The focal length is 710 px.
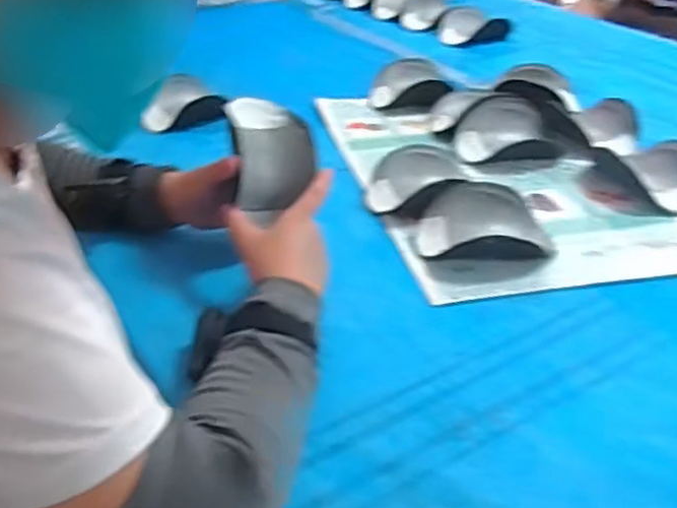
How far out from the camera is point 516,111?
3.388ft

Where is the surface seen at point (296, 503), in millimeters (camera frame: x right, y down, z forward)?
(-30, 176, 489)

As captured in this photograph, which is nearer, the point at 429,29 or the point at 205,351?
the point at 205,351

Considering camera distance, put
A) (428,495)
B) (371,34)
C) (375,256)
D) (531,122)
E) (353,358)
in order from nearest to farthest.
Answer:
(428,495) < (353,358) < (375,256) < (531,122) < (371,34)

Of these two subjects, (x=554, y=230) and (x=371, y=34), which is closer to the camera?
(x=554, y=230)

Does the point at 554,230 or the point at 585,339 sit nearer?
the point at 585,339

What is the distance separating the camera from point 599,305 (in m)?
0.713

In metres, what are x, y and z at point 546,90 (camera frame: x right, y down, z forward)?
(0.306, -0.240, 1.109)

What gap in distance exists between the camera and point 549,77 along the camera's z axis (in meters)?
1.133

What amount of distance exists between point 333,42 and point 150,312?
0.858 meters

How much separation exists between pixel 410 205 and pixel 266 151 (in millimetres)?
206

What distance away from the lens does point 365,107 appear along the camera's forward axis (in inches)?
43.31

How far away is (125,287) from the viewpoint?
670 mm

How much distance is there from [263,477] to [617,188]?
0.609 metres

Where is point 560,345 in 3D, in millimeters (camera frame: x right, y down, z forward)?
(200, 85, 663)

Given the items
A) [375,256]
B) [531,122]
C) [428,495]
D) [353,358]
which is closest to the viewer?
[428,495]

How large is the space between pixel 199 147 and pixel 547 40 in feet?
2.441

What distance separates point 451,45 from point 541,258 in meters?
0.741

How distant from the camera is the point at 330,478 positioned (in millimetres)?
514

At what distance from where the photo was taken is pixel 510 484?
52.5 centimetres

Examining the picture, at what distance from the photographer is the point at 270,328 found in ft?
1.821

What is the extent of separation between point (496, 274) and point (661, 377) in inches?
7.08

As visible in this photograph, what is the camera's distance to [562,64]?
1326 millimetres
